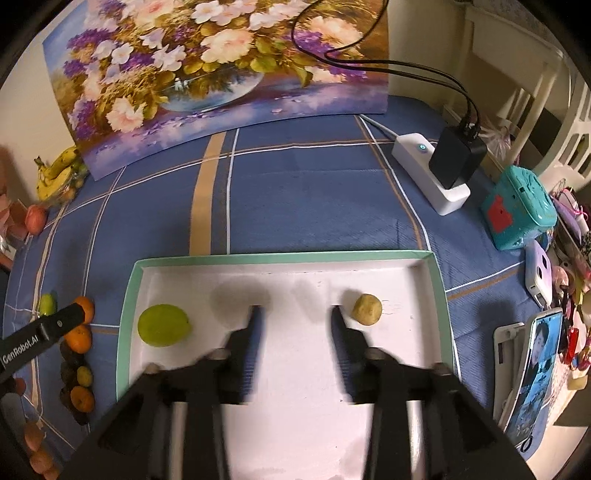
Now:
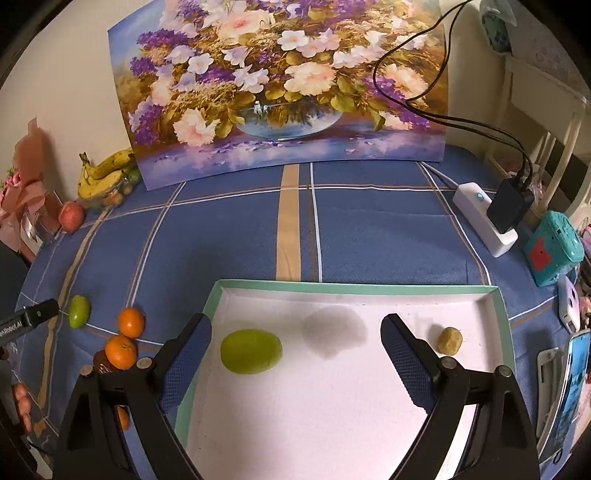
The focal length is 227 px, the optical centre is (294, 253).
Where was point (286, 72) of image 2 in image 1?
[202, 44]
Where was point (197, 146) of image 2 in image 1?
[130, 131]
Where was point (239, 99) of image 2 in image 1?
[160, 80]
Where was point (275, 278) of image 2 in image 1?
[188, 253]
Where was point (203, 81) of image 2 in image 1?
[126, 70]
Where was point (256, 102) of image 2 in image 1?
[176, 79]
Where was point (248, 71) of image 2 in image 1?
[166, 51]
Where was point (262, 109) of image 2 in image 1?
[182, 84]
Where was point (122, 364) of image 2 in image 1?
[79, 348]
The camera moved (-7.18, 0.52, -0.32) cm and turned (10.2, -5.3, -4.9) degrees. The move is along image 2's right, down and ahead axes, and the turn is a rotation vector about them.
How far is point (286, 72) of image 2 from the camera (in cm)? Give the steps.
In image 1: (202, 44)
Lens distortion: too large to triangulate
Estimated depth ≈ 25.4 cm
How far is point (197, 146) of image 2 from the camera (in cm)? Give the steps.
In image 1: (130, 131)
Lens distortion: too large to triangulate
Estimated depth ≈ 33.1 cm
